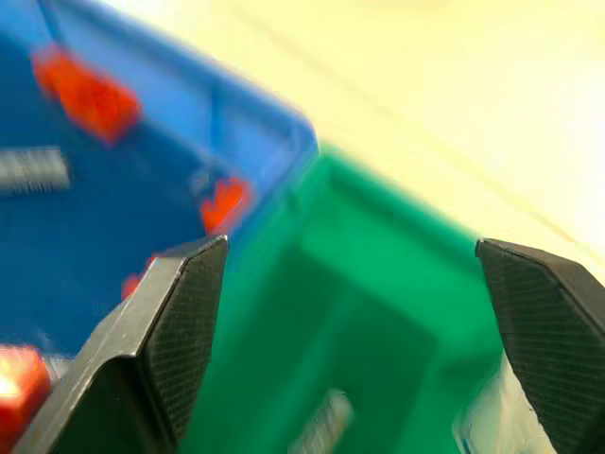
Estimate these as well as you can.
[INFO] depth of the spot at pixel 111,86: 21 centimeters
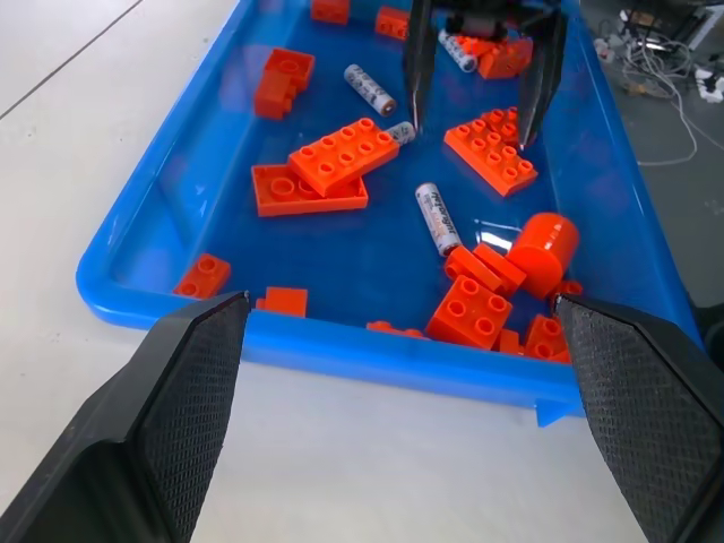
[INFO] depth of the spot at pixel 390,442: 19 centimeters
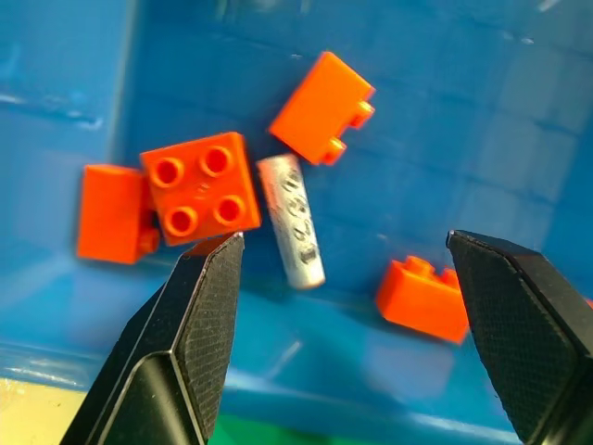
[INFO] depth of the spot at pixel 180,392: 6 centimeters
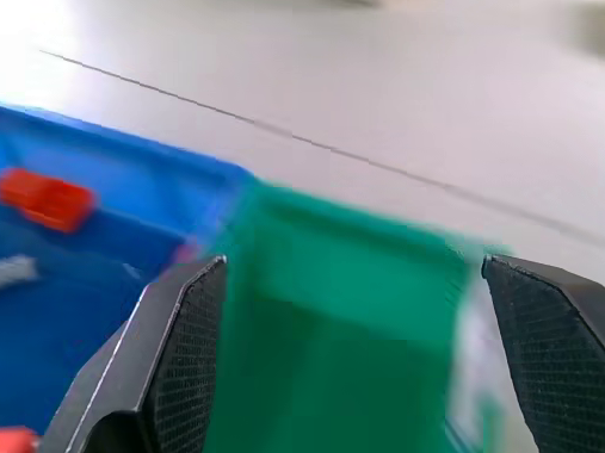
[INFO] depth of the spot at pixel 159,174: 24 centimeters
